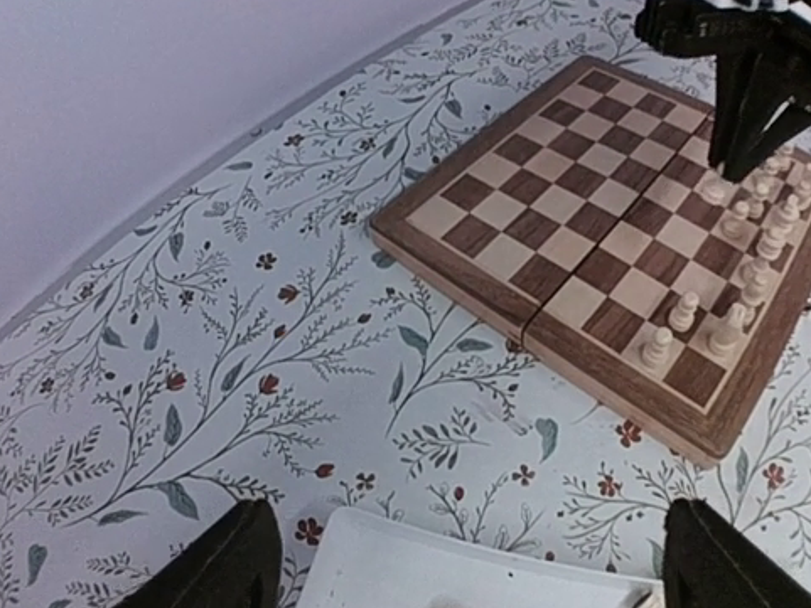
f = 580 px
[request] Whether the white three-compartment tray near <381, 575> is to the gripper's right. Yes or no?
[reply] No
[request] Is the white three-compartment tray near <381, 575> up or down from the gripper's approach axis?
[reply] Down
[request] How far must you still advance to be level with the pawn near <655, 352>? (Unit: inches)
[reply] 7.8 in
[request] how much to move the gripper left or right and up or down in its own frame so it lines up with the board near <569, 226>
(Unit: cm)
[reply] Right: 6.8 cm / down: 7.3 cm
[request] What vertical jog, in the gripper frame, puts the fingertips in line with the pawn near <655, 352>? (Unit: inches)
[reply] Down: 4.2 in
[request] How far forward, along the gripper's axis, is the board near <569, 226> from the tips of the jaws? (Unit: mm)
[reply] 301 mm
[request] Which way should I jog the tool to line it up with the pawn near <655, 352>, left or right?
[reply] Right
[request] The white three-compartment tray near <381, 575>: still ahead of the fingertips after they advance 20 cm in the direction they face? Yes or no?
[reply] No
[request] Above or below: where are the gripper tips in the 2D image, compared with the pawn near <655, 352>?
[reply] Below
